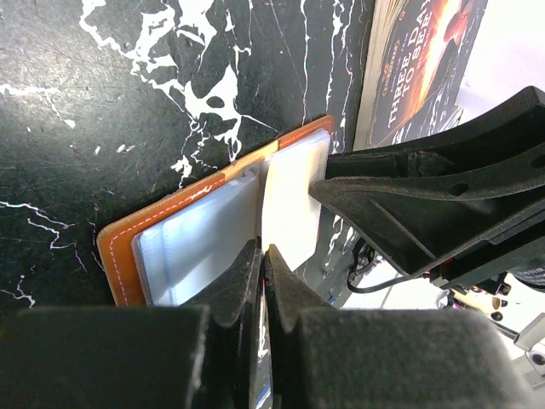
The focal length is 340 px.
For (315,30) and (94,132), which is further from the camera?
(315,30)

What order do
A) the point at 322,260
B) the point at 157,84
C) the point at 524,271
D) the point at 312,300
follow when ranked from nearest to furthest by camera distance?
the point at 312,300 → the point at 157,84 → the point at 524,271 → the point at 322,260

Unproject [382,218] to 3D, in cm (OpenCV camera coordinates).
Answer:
(6.8, 0.7, 19.6)

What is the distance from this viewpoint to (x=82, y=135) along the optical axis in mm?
96

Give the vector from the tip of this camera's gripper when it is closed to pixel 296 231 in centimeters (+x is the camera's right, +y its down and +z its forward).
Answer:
(2.1, -0.4, 6.1)

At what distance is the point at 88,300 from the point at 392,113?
0.26 meters

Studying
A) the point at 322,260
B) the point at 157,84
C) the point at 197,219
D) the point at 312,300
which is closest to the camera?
the point at 312,300

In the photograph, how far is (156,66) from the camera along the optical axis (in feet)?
0.35

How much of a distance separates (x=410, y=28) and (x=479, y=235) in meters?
0.16

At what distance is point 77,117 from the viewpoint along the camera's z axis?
94 mm

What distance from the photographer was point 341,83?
0.21 metres

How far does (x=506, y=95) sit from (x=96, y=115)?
0.64m

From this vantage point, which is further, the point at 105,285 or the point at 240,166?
the point at 240,166

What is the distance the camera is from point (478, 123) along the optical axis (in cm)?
18.2

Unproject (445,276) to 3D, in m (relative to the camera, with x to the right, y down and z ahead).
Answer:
(0.103, 0.040, 0.191)

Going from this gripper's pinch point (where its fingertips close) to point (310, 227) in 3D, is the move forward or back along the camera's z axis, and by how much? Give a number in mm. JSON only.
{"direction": "forward", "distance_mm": 74}

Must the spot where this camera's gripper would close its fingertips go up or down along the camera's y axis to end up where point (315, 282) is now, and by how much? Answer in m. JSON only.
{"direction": "down", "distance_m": 0.055}

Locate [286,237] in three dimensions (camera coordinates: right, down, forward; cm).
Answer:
(1.2, 1.8, 20.1)

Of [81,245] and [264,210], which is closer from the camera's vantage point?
[81,245]

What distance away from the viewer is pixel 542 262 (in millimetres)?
168

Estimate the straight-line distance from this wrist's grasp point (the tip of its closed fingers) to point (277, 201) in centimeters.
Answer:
3.8

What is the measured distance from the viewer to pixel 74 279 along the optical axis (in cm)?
11.4

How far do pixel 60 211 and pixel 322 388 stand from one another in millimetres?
99

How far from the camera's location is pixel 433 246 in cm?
18.5

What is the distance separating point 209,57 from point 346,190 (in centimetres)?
10.6

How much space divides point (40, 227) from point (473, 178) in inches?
6.89

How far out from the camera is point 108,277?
4.60 inches
